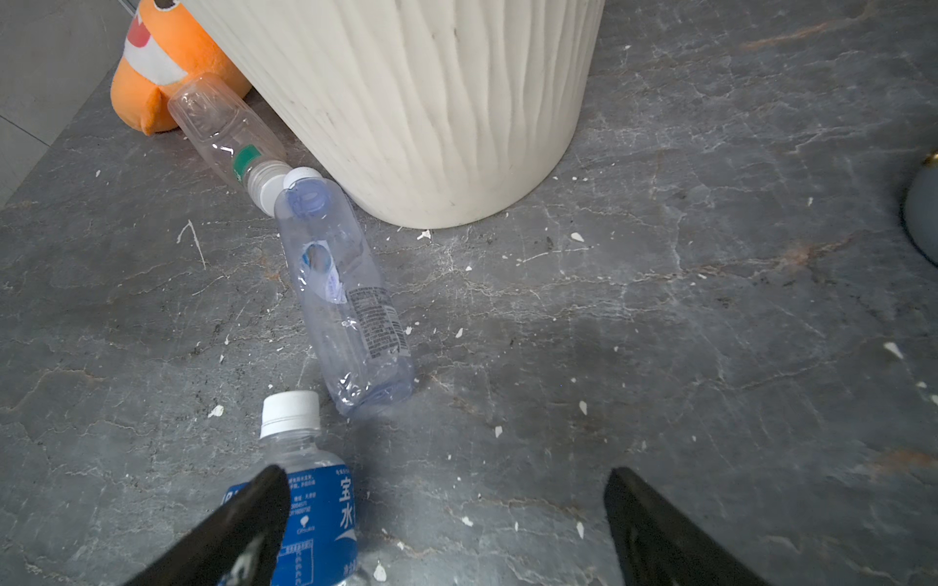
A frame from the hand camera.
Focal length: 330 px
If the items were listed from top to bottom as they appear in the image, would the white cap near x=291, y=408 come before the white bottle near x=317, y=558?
Yes.
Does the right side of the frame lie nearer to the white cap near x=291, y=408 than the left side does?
No.
